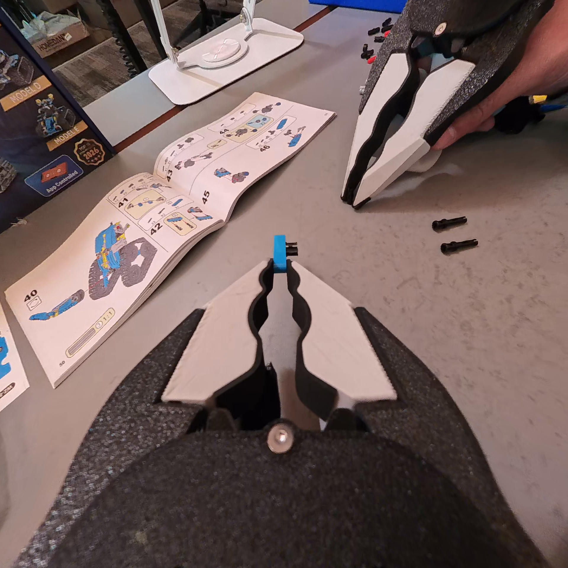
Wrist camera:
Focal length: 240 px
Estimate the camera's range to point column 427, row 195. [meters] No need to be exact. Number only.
0.20
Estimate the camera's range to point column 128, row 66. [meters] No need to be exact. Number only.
1.28
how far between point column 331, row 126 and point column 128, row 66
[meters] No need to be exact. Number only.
1.67
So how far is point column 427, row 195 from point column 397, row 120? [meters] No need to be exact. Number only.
0.07
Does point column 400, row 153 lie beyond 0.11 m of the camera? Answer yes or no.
Yes.
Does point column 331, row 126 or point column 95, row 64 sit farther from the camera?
point column 95, row 64
